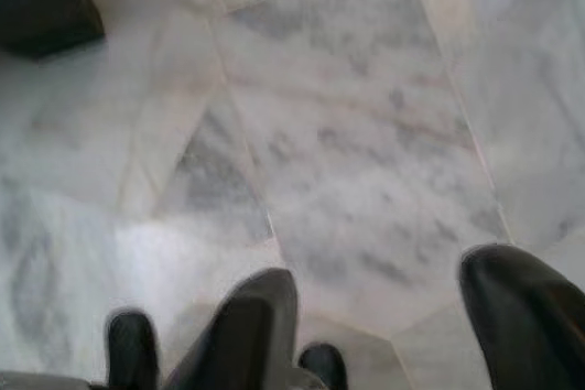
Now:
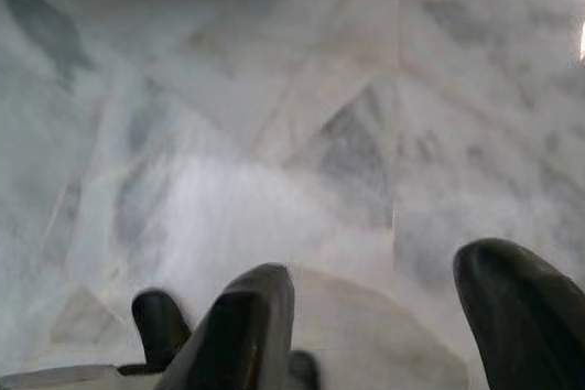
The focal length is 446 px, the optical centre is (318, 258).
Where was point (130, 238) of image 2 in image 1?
[35, 333]
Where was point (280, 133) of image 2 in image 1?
[140, 185]
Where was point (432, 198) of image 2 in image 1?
[302, 194]
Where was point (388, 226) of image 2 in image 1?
[269, 235]
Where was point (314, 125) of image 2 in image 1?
[168, 165]
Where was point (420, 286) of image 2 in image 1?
[319, 282]
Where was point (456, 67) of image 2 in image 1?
[282, 62]
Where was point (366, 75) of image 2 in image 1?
[200, 101]
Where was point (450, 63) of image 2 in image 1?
[274, 60]
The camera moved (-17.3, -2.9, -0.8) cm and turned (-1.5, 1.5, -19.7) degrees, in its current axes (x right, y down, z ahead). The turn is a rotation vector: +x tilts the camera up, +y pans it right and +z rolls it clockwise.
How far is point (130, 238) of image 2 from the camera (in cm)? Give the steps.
Match in image 1: (35, 333)
Lens distortion: small
With the camera's turn undone = (35, 333) rotated by (1.5, -1.5, 19.7) degrees = (12, 219)
Shift in x = 12 − 130 = -118 px
Pixels from centre = 12 − 318 = -306 px
Depth = (focal length × move right − pixels from centre × move ahead) ÷ shift = (446 × (-17.3) − (-306) × (-0.8)) ÷ (-118) = (-7715.8 − 244.8) ÷ (-118) = -7960.6 ÷ (-118) = 67.5 cm
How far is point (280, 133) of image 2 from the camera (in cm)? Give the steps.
Match in image 1: (140, 185)
Lens distortion: small
With the camera's turn undone = (140, 185) rotated by (1.5, -1.5, 19.7) degrees = (163, 114)
Shift in x = 163 − 280 = -117 px
Pixels from centre = 163 − 318 = -155 px
Depth = (focal length × move right − pixels from centre × move ahead) ÷ shift = (446 × (-17.3) − (-155) × (-0.8)) ÷ (-117) = (-7715.8 − 124) ÷ (-117) = -7839.8 ÷ (-117) = 67.0 cm
